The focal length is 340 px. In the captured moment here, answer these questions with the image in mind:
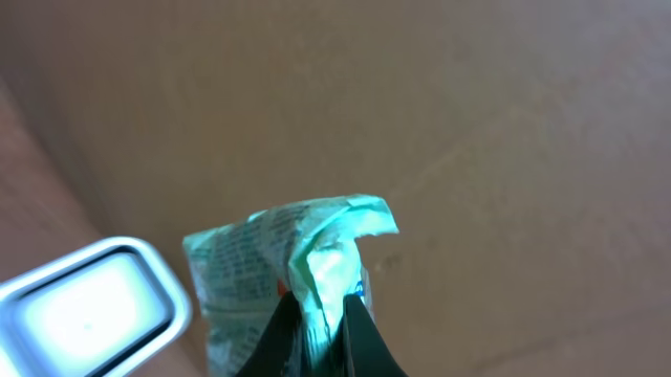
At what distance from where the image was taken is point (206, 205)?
302 millimetres

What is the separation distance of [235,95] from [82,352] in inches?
7.90

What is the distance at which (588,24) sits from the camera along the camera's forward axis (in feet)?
0.580

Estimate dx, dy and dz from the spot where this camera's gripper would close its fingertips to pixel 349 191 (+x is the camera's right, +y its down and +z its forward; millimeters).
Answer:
(13, -32, 154)

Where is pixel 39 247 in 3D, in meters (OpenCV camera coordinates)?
(-0.252, 0.052, 0.289)

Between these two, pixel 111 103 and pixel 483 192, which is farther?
pixel 111 103

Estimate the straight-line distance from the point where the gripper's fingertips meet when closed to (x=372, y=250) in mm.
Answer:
162

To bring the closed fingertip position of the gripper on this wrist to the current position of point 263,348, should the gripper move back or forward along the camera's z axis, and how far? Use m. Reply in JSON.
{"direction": "back", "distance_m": 0.031}

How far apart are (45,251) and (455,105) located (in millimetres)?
351

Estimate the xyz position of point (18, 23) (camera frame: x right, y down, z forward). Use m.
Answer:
(-0.317, -0.165, 0.341)

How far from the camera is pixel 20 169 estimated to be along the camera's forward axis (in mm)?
315

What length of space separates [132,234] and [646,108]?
1.350 ft

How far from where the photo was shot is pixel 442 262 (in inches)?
9.31

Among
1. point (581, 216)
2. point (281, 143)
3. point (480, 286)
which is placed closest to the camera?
point (581, 216)

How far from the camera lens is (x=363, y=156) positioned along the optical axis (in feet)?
0.785

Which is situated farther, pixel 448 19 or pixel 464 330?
pixel 464 330

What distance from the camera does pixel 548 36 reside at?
0.608ft

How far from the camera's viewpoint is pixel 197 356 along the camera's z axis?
0.333 metres

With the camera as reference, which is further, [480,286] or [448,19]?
[480,286]

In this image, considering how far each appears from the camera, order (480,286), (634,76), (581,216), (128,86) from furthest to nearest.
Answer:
(128,86) → (480,286) → (581,216) → (634,76)

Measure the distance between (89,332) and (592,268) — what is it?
317mm

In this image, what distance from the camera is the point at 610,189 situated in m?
0.189

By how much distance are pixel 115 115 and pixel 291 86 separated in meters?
0.189

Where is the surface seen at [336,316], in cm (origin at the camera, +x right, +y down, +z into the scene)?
(0.1, 2.9, 7.6)

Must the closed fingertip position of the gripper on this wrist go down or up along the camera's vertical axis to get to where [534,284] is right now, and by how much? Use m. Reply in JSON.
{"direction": "down", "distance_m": 0.028}

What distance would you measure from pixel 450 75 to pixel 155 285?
0.253m

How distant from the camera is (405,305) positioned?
25.4 cm
